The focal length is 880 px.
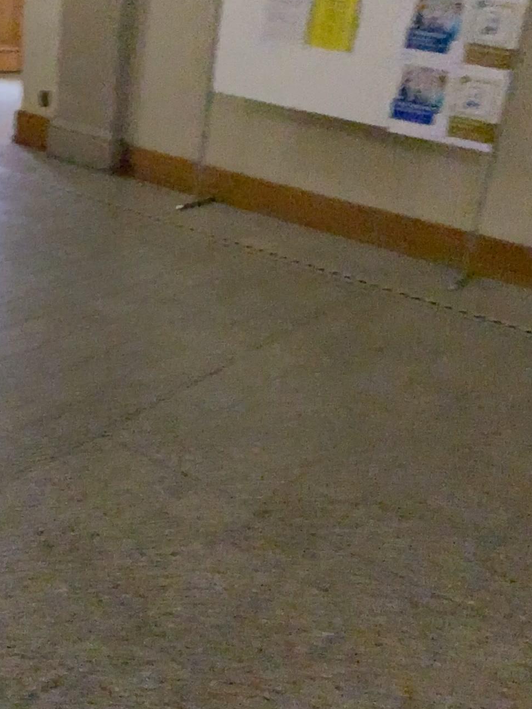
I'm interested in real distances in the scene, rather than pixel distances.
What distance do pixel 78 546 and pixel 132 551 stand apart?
0.46 feet

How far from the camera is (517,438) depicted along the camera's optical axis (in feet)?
10.7

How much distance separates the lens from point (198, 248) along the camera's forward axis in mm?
4945

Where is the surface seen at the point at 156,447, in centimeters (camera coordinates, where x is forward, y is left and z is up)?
(282, 35, -30)

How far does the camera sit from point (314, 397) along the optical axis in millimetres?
3332

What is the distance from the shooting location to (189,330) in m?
3.76

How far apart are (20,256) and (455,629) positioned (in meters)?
2.96

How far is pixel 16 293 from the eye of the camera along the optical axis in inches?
152

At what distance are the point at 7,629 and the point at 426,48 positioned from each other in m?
3.78

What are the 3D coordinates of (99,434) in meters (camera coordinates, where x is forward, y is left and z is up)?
(2.83, 0.54, -0.26)

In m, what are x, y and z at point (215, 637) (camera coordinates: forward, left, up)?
(2.04, 0.12, -0.65)

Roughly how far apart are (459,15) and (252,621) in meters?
3.58

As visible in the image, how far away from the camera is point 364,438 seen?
3.09m

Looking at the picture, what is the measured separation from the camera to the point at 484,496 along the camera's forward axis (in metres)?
2.84

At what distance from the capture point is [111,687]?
6.09 ft

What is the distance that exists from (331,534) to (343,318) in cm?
182

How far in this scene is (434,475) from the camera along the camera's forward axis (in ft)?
9.59
